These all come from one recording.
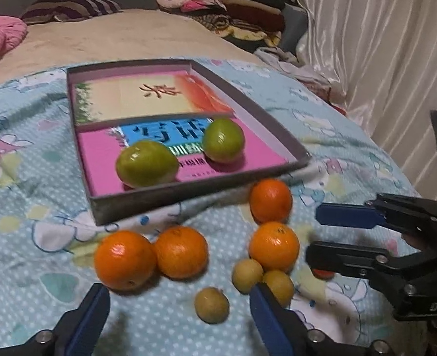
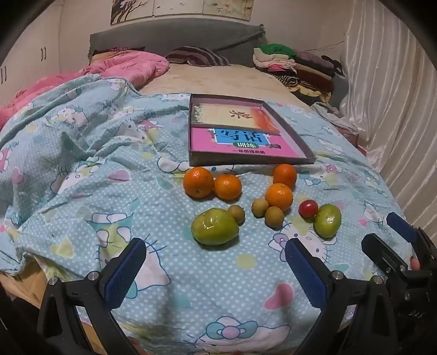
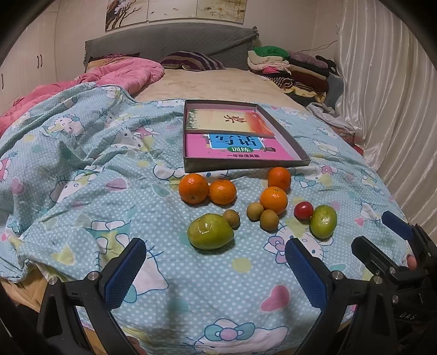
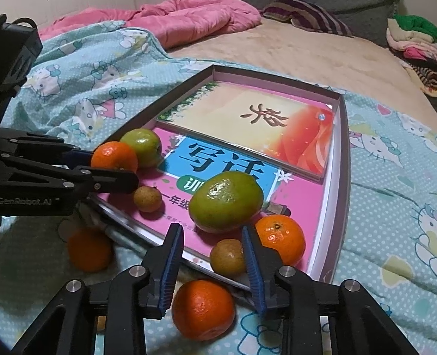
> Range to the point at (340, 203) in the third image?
about 24.1 cm
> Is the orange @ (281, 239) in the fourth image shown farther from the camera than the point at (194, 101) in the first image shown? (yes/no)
no
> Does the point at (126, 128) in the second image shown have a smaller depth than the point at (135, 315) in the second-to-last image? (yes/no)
no
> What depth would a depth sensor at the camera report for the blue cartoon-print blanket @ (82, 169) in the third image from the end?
about 22.7 cm
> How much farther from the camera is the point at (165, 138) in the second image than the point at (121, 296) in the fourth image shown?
22.3 cm
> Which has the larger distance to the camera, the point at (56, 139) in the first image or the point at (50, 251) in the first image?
the point at (56, 139) in the first image
